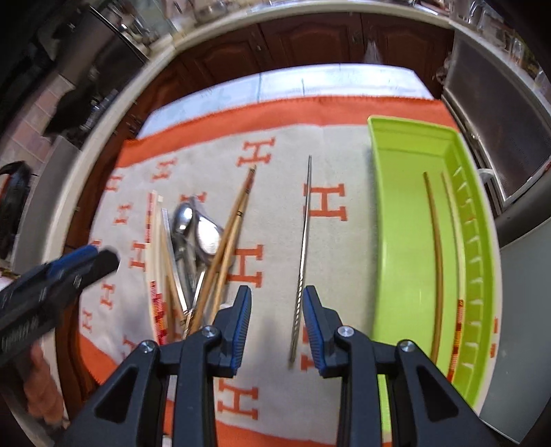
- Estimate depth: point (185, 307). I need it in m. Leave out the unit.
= 0.199
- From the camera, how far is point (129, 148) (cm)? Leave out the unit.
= 36.5
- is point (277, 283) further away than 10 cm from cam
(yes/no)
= yes
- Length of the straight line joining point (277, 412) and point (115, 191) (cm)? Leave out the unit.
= 46.1
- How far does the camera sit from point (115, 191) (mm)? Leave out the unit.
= 334
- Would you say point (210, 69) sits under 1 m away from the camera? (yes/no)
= yes
